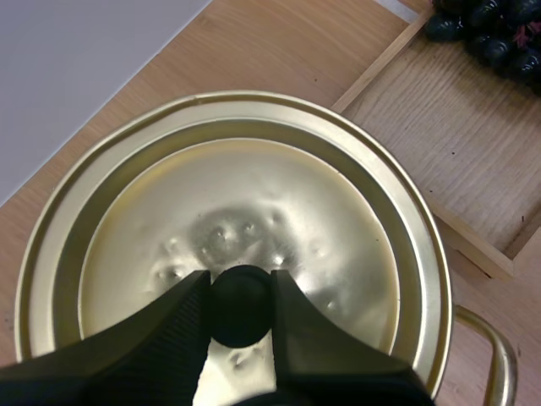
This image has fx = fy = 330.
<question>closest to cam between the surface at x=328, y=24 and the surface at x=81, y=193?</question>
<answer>surface at x=81, y=193</answer>
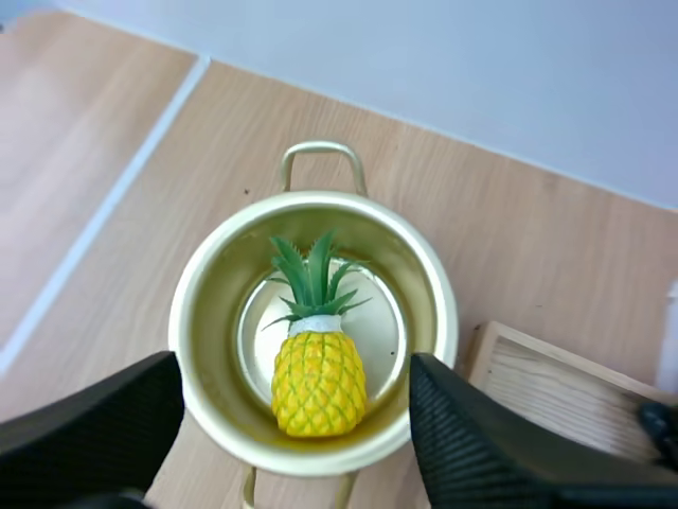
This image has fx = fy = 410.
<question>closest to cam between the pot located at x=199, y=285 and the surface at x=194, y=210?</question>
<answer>pot located at x=199, y=285</answer>
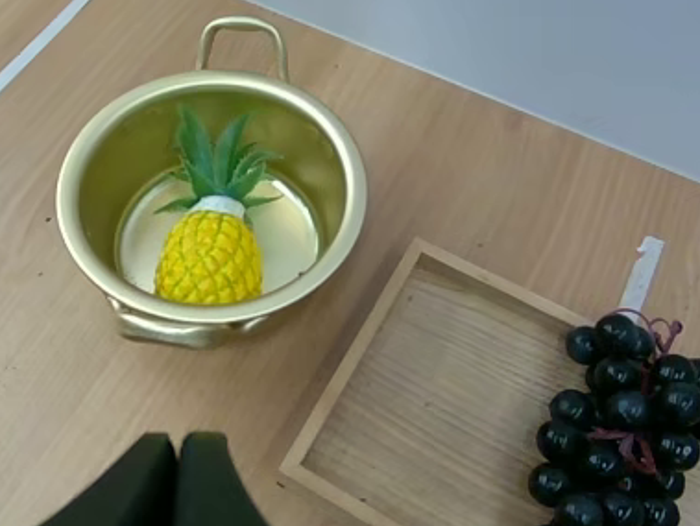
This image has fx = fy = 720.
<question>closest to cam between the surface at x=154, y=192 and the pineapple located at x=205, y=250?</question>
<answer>pineapple located at x=205, y=250</answer>
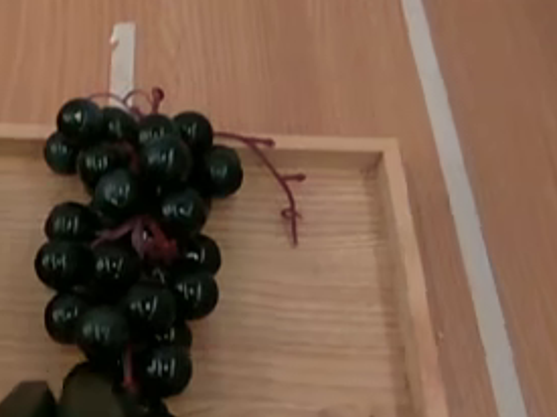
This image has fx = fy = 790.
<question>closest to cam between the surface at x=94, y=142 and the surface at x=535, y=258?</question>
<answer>surface at x=94, y=142</answer>
